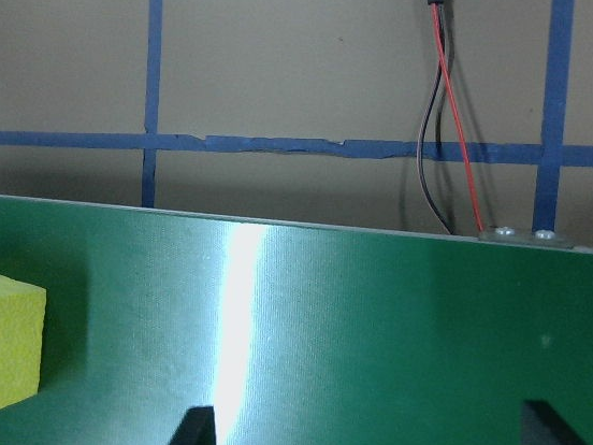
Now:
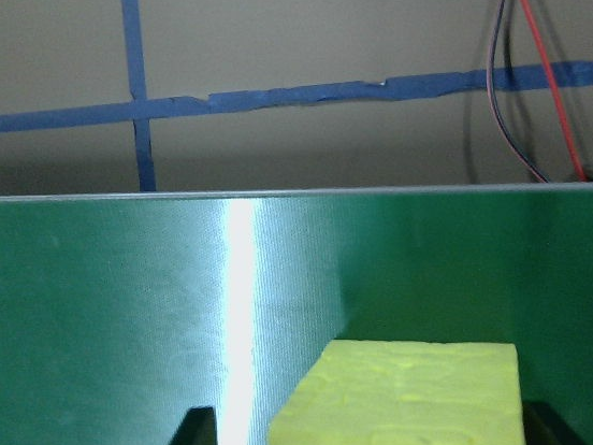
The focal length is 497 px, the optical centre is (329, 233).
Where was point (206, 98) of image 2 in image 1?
[203, 138]
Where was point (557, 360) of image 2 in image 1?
[428, 372]
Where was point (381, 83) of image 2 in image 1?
[340, 143]
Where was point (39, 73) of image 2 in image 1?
[74, 103]
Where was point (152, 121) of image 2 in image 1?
[158, 152]
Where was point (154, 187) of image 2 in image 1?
[153, 205]
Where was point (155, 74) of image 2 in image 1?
[166, 115]
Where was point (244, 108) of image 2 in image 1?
[232, 149]
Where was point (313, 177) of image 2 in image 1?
[280, 212]
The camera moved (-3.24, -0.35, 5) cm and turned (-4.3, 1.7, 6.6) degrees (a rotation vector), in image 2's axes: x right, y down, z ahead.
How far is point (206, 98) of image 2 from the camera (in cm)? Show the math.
Same point in image 1: (203, 138)
Lens distortion: small
With the camera's turn undone = (203, 138) rotated by (4.3, -1.7, -6.6) degrees = (172, 114)
Parallax in x = 172 - 206 = -34 px
Pixels from centre = 172 - 329 = -157 px
Depth = (focal length * move right - pixels from centre * move ahead) / parallax = (497 * (-3.24) - (-157) * 5) / (-34) = (-1610.28 - (-785)) / (-34) = -825.28 / (-34) = 24.3 cm
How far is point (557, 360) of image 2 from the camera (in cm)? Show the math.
Same point in image 1: (428, 372)
Lens distortion: small
With the camera's turn undone = (428, 372) rotated by (4.3, -1.7, -6.6) degrees = (424, 321)
Parallax in x = 424 - 557 = -133 px
Pixels from centre = 424 - 329 = 95 px
Depth = (focal length * move right - pixels from centre * move ahead) / parallax = (497 * (-3.24) - 95 * 5) / (-133) = (-1610.28 - 475) / (-133) = -2085.28 / (-133) = 15.7 cm
